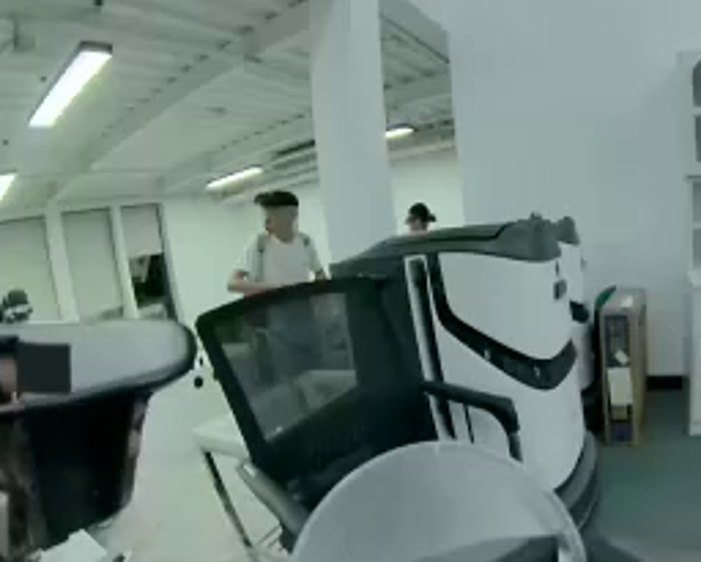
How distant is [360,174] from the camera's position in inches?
70.26

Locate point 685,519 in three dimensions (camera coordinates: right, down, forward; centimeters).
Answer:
(102.2, 81.4, 90.2)

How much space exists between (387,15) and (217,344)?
2.041 metres

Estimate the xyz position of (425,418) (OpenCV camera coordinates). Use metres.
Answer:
(0.194, 0.390, 1.158)

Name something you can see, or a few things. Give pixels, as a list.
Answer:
- clear cup (420,522)

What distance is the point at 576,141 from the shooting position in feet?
6.450

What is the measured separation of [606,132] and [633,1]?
2.494ft

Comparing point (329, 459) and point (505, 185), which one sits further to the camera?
point (505, 185)

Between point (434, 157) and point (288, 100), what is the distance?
173.4 cm

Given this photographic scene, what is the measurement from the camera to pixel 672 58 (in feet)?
5.099

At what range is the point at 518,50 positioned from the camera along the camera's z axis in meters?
2.118

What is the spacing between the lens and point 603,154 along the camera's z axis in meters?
1.872

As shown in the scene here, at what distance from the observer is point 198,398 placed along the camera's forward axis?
146.42 inches

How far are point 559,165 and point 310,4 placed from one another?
58.16 inches

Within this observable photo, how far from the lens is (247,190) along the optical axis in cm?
661.7

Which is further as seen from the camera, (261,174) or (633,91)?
(261,174)

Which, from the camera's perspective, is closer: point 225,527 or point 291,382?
point 291,382

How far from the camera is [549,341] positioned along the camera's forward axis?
3.514 feet
